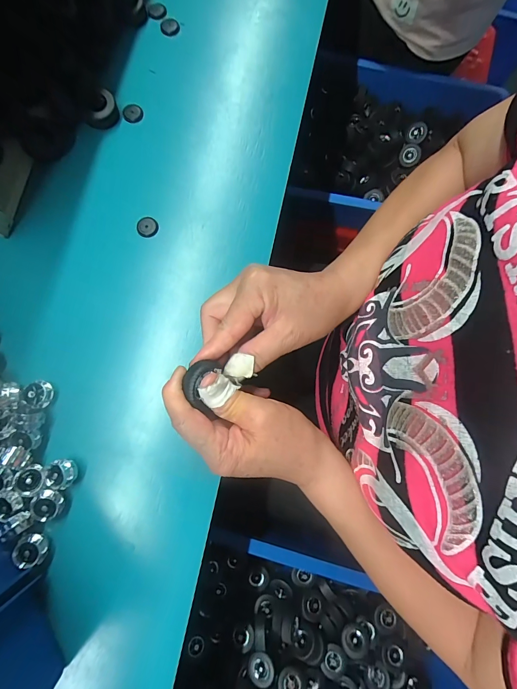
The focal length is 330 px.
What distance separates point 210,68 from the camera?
0.389m

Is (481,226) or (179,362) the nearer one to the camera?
(481,226)

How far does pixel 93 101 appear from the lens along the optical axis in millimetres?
355

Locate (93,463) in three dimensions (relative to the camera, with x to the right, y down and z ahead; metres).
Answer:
(-0.147, 0.105, 0.290)

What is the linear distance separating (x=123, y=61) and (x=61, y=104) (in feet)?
0.304

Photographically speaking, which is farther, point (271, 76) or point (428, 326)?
point (271, 76)

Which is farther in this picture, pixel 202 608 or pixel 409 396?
pixel 202 608

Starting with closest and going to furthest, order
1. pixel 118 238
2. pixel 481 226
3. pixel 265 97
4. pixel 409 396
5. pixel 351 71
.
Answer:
pixel 481 226, pixel 409 396, pixel 118 238, pixel 265 97, pixel 351 71

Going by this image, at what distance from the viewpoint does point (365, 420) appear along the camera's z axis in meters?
0.248

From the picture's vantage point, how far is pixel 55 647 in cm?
25.7

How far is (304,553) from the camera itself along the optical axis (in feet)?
1.318

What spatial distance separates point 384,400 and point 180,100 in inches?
15.62

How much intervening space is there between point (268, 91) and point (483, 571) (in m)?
0.471

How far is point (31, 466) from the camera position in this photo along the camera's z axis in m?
0.280

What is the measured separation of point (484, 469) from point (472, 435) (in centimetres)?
1.7

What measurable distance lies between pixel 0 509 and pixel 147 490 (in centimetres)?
11.7

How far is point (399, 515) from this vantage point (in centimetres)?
20.3

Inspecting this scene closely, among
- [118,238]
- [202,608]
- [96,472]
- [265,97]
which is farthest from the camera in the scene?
[202,608]

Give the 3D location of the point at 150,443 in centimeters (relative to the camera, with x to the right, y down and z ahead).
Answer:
(-9.7, 8.9, 29.3)

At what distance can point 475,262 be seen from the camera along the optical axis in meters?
0.179

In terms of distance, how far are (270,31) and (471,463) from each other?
510 mm

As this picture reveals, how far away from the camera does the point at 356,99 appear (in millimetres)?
655

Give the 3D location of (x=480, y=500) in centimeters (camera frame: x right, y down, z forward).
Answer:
(11.1, 7.8, 16.3)
